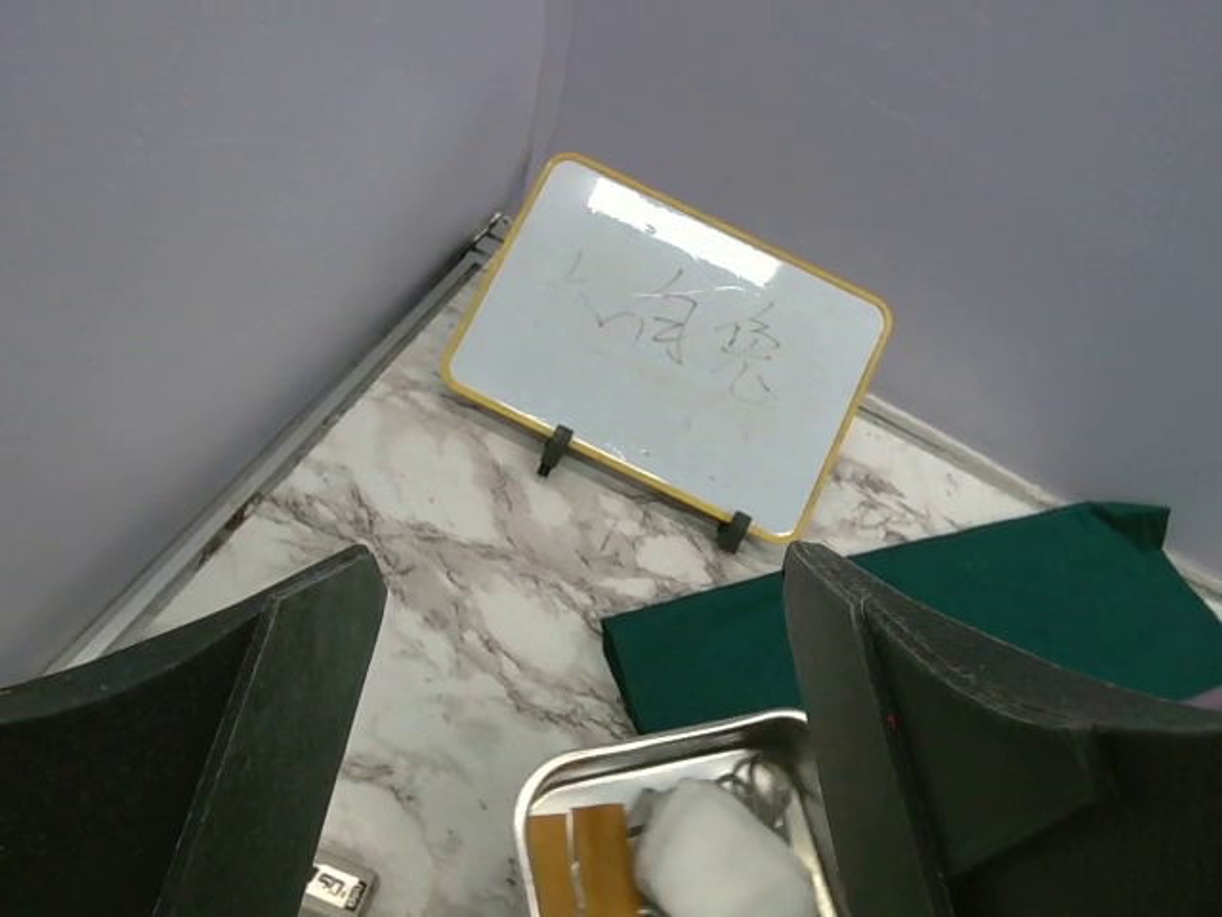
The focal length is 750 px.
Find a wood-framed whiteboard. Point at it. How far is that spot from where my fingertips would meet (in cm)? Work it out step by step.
Where the fingertips would meet: at (581, 562), depth ≈ 14.9 cm
Wood-framed whiteboard: at (701, 362), depth ≈ 57.1 cm
Forward = object depth − fingertip depth = 57.1 − 14.9 = 42.2 cm
Right of the fingertips ≈ 7.1 cm
Down from the fingertips ≈ -10.0 cm
Distance = √(forward² + right² + down²) = √(42.2² + 7.1² + (-10.0)²) = 43.9 cm
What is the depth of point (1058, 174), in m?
0.553
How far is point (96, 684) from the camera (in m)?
0.078
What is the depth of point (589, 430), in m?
0.556
